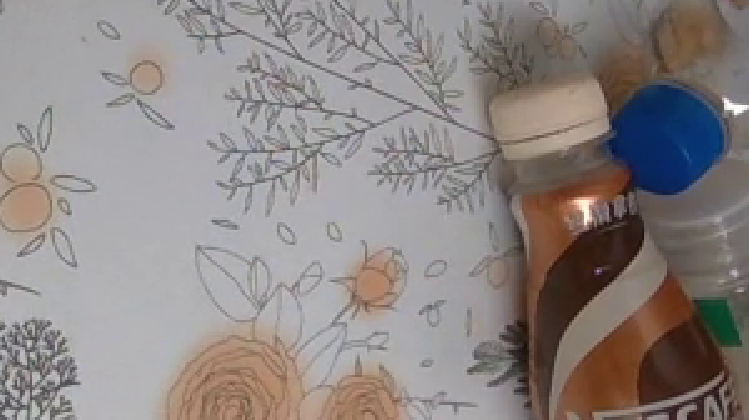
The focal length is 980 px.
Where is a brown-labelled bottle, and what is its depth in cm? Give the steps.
Position in the image: (635, 401)
Edges: (533, 400), (713, 342)
Size in the image = √((713 − 533)² + (400 − 342)²) = 189 px
Actual size ≈ 5.3 cm
Distance from the camera = focal length × actual size / size in the image = 980 × 5.3 / 189 = 27.5 cm
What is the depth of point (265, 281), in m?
0.25
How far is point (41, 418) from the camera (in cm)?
22.2
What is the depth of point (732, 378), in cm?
27.3
